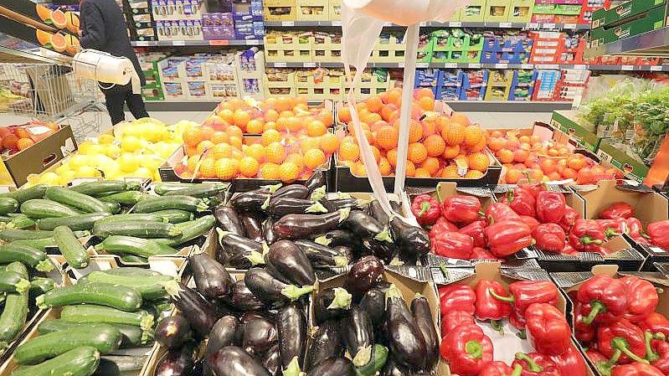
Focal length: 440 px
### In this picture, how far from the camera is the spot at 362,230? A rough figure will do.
94 cm

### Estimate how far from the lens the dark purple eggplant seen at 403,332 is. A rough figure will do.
74 cm

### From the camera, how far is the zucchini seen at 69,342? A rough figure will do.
75 cm

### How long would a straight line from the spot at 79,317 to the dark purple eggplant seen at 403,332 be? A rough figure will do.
59 cm

